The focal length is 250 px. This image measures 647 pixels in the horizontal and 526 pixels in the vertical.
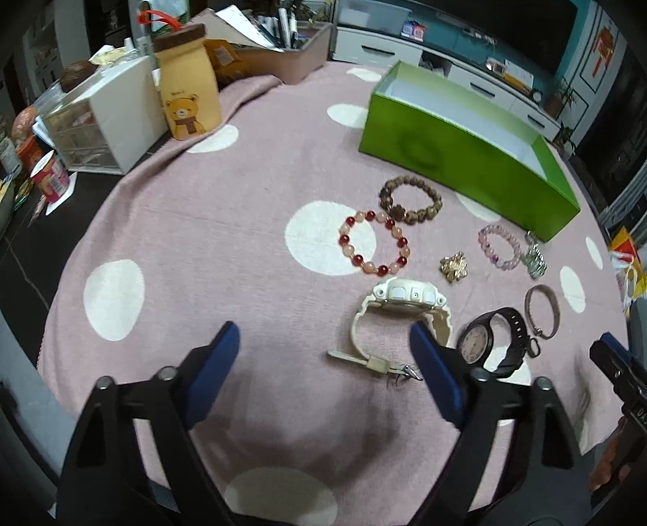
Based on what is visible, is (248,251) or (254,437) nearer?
(254,437)

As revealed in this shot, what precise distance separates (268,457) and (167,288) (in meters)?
0.14

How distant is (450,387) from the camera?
67 millimetres

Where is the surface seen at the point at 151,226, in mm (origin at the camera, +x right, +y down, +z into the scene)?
(-152, -26, 180)

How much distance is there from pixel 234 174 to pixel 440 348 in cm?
21.9

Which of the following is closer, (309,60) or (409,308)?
(409,308)

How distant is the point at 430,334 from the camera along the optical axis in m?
0.10

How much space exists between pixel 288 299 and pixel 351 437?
4.00 inches

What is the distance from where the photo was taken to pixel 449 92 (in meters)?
0.30

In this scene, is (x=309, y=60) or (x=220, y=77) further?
(x=309, y=60)

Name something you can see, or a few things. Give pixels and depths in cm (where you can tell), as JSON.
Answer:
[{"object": "red bead bracelet", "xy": [351, 221]}, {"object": "black watch", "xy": [473, 344], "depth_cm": 14.3}, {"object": "cluttered tray", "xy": [291, 57], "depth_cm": 29.5}, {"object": "brown bead bracelet", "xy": [411, 181]}, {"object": "pink spotted cloth", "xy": [227, 227], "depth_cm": 18.9}, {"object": "yellow bear-print bag", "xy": [188, 101], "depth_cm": 20.5}]

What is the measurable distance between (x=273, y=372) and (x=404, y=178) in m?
0.21

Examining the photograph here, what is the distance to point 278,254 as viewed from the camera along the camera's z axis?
0.18 m

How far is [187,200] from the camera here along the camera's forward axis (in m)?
0.20

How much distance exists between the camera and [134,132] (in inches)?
7.89

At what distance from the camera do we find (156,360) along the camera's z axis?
0.13 m

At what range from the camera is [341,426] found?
12.7 centimetres

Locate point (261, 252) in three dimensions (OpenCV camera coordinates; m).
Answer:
(-0.046, -0.003, 0.181)
